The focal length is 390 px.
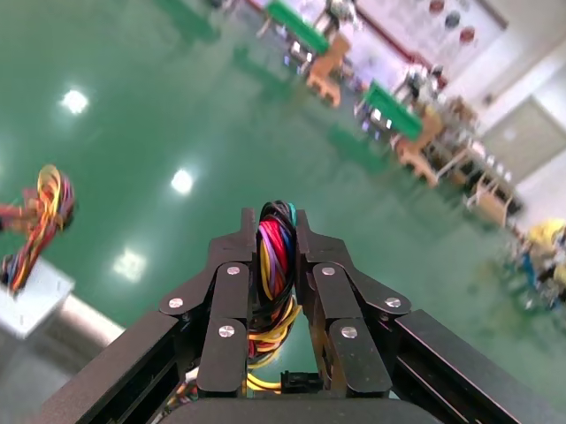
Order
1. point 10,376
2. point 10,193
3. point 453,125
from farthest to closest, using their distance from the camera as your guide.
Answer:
point 453,125 > point 10,193 > point 10,376

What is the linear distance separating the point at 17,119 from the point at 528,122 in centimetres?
686.5

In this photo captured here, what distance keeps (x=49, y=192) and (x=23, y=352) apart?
0.593 ft

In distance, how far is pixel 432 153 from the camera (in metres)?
5.978

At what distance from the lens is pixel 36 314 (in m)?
0.355

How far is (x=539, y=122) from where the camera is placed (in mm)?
6245

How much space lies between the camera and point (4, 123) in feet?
5.506

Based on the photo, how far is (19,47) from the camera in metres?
2.047

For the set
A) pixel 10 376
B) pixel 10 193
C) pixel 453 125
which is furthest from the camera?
pixel 453 125

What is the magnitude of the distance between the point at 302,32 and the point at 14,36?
3.413 metres

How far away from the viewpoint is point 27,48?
2089 mm

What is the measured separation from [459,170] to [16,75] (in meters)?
5.784

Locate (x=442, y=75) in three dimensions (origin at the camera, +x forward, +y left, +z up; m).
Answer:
(6.337, -2.509, 2.161)

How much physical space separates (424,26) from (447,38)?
405 millimetres

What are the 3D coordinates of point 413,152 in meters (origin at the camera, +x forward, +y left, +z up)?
(5.429, -1.763, 0.812)

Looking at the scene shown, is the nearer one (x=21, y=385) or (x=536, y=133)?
(x=21, y=385)

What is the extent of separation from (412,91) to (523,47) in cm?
190.4

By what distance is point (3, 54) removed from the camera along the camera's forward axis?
194.4 cm

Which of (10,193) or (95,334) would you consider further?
(10,193)

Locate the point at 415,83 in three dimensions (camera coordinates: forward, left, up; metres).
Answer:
(5.609, -1.847, 1.810)

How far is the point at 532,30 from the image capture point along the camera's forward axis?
5940 millimetres

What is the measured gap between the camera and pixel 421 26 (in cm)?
607.5

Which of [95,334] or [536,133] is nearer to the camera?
[95,334]
